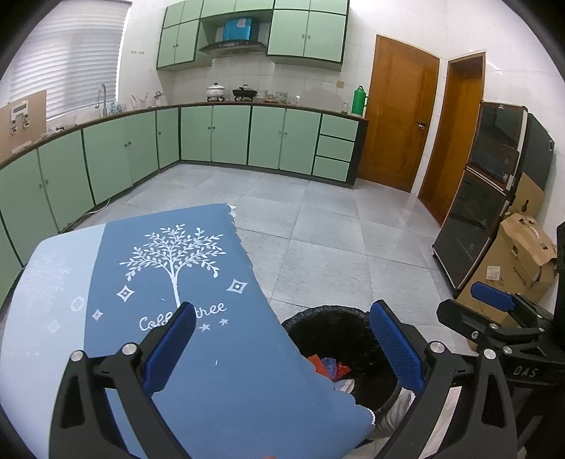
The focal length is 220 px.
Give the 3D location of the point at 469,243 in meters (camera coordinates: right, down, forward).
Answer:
(1.110, 0.019, 0.939)

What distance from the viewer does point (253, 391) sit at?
7.73 inches

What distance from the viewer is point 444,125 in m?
1.818

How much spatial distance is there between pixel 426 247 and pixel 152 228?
1.743m

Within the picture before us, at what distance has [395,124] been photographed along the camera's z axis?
2.122m

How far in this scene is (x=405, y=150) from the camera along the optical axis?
2264 mm

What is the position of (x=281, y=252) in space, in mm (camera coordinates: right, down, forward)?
(-9, 67, 1208)

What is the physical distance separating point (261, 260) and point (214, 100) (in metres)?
2.142

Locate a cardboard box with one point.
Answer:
(519, 254)

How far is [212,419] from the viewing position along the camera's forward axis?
15.9 cm

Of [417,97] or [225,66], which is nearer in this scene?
[417,97]

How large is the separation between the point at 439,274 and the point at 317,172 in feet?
5.047

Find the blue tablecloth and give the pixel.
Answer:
[169,268]

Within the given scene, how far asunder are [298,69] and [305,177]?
138.5cm

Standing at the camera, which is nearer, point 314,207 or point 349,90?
point 314,207

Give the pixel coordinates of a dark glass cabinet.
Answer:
(483, 198)

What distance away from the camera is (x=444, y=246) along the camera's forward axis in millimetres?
1194

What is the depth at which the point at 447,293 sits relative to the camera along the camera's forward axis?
1035 millimetres

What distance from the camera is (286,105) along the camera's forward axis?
184.7 cm
